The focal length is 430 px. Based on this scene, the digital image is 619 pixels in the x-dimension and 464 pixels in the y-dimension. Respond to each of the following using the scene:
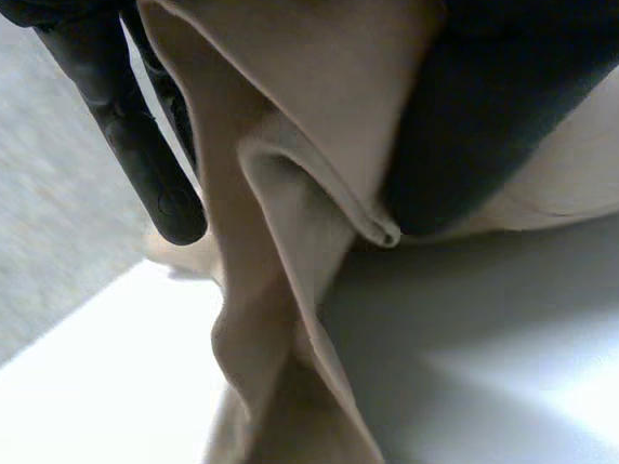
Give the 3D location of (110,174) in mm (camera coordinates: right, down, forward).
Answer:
(-280, -81, 591)

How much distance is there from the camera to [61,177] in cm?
55.7

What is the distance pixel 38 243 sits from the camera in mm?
544

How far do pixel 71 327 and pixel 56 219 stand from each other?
145mm

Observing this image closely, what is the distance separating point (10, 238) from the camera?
52.7 cm

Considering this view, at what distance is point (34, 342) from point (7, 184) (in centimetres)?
20.7

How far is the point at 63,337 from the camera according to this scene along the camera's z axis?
521 mm

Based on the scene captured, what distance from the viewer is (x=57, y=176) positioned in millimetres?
555

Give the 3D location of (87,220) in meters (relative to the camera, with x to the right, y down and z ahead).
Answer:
(-0.307, -0.017, 0.575)

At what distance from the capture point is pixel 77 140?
0.57 metres

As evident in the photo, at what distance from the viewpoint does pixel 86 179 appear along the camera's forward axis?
0.57 meters

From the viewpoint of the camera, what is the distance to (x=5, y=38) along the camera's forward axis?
52.0 cm

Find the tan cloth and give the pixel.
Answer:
[307, 191]

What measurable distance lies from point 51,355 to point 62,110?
0.32 metres

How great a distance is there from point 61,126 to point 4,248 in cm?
17.4
